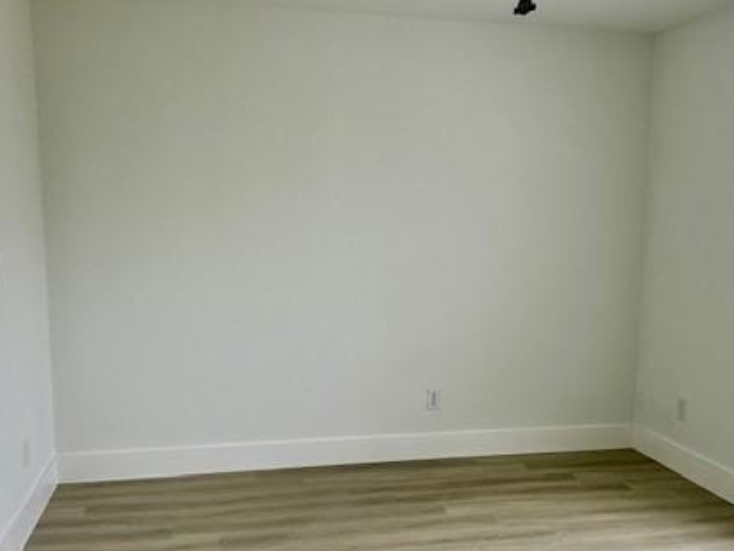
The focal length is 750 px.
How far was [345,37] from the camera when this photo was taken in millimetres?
4259

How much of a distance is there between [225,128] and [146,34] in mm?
605

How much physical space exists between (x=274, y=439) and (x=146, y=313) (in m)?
1.01

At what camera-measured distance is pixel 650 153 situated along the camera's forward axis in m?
4.60

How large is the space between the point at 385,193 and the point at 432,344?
0.94 metres

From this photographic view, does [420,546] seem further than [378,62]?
No

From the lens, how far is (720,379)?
391cm

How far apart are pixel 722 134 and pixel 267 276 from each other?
8.45ft

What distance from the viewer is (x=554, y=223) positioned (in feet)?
15.0

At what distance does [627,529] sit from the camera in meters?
3.47

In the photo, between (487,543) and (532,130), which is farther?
(532,130)

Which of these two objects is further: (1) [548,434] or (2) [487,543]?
(1) [548,434]

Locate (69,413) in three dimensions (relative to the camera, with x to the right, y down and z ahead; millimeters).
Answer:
(-1619, 757, 4163)

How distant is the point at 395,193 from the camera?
4.38 meters

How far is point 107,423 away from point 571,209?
117 inches

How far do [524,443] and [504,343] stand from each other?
66 centimetres

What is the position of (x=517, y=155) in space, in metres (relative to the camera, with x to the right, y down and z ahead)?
(0.90, -0.71, 4.49)

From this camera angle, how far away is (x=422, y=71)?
14.3 feet

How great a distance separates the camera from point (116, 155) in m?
4.12

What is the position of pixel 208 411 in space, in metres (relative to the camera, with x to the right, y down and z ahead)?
(-0.90, 0.78, 4.28)

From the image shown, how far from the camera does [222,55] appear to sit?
4156 millimetres
